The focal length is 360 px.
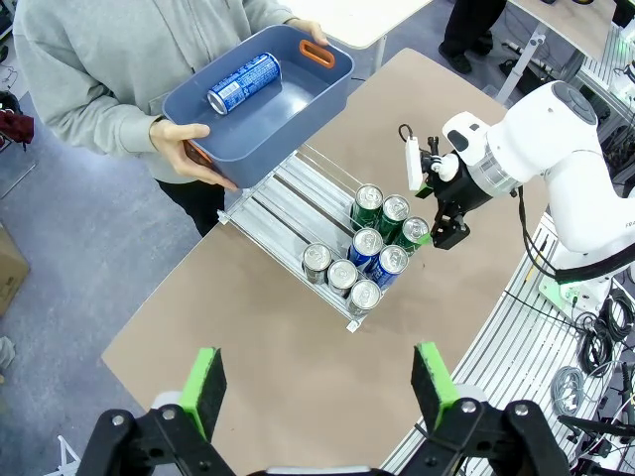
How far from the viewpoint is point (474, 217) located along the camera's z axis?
2.584 ft

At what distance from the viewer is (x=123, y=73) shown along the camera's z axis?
19.15 inches

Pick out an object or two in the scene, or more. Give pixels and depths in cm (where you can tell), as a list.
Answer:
- slim blue aluminium can (243,82): 55.6 cm
- clear three-lane dispenser (307,192)

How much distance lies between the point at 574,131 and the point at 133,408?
185.4 cm

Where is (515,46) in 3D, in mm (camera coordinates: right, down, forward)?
(1559, -1542, 2228)

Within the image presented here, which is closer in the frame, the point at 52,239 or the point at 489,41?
the point at 52,239

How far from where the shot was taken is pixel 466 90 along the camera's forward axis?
0.92 m

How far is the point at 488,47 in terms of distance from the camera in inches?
84.50

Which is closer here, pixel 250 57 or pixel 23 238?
pixel 250 57

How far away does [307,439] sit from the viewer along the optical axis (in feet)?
2.06

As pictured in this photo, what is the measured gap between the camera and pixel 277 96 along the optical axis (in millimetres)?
606

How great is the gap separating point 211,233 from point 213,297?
0.472 feet

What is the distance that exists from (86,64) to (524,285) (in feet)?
3.66

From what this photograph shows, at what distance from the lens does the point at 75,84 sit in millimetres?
451

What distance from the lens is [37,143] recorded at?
1.90 meters

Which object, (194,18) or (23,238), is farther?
(23,238)

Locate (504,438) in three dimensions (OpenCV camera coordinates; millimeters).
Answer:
(53, 56, 80)

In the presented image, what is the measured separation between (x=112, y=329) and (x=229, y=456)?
1252 mm
